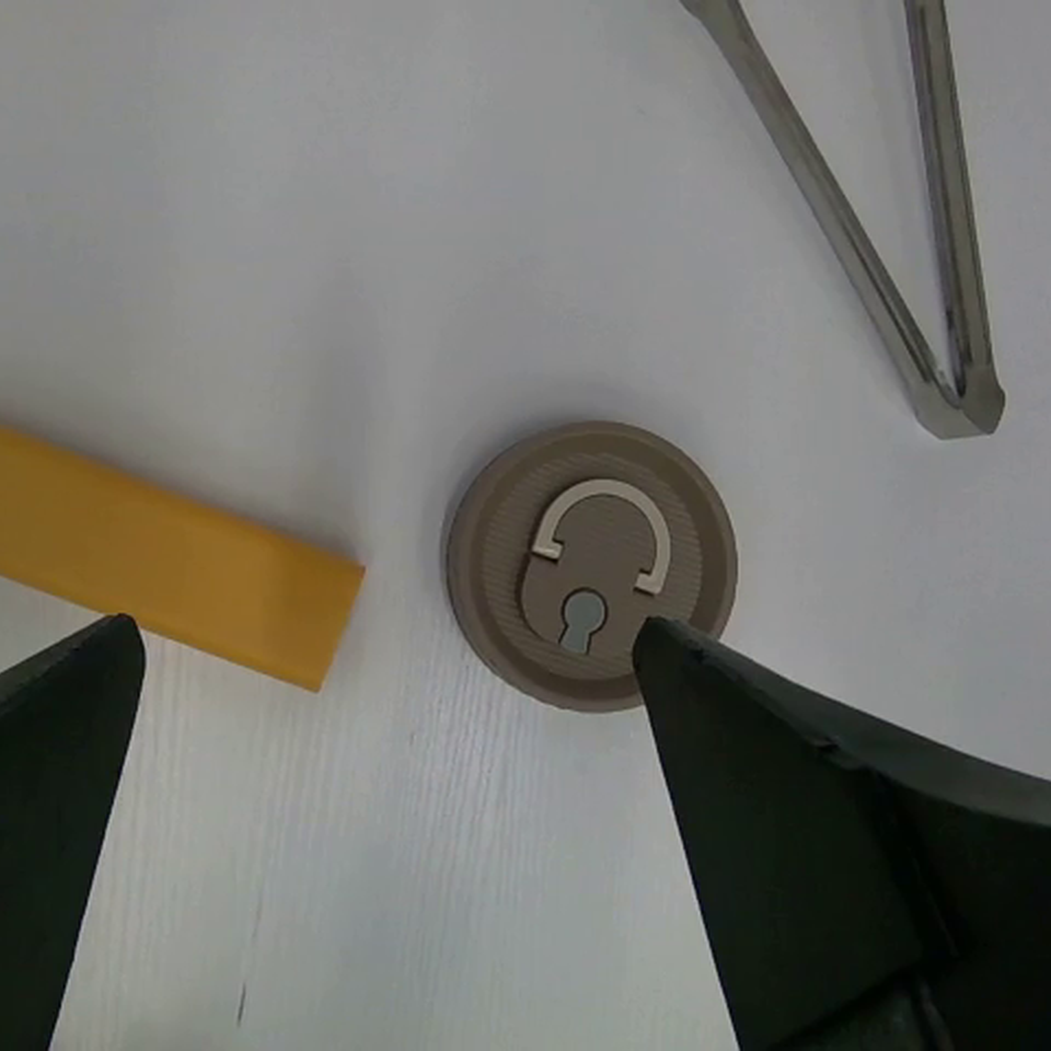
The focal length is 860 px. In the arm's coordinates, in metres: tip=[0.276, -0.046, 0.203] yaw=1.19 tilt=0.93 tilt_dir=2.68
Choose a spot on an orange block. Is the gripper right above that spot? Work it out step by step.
Orange block: pixel (1, 502)
Going straight down, the gripper lands at: (346, 612)
Offset right in the image ≈ -0.123 m
Offset up in the image ≈ 0.038 m
Image right, in the arm's axes = (cos(yaw), sin(yaw)) = (cos(1.19), sin(1.19)) = (0.372, 0.928)
Image up, in the arm's axes = (-sin(yaw), cos(yaw)) = (-0.928, 0.372)
Move = offset right * image right + offset up * image up = -0.123 * (0.372, 0.928) + 0.038 * (-0.928, 0.372) = (-0.081, -0.100) m
Target = tip + move = (0.276, -0.046) + (-0.081, -0.100) = (0.195, -0.146) m
Length of the move = sqrt((-0.081)^2 + (-0.100)^2) = 0.129 m
Lined up (within 0.02 m)? 0.129 >= 0.02, so no
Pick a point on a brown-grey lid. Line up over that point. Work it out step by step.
Brown-grey lid: pixel (590, 530)
Going straight down, the gripper lands at: (346, 612)
Offset right in the image ≈ 0.096 m
Offset up in the image ≈ 0.033 m
Image right, in the arm's axes = (cos(yaw), sin(yaw)) = (cos(1.19), sin(1.19)) = (0.372, 0.928)
Image up, in the arm's axes = (-sin(yaw), cos(yaw)) = (-0.928, 0.372)
Move = offset right * image right + offset up * image up = 0.096 * (0.372, 0.928) + 0.033 * (-0.928, 0.372) = (0.005, 0.101) m
Target = tip + move = (0.276, -0.046) + (0.005, 0.101) = (0.281, 0.055) m
Length of the move = sqrt(0.005^2 + 0.101^2) = 0.101 m
Lined up already (within 0.02 m)? 0.101 >= 0.02, so no
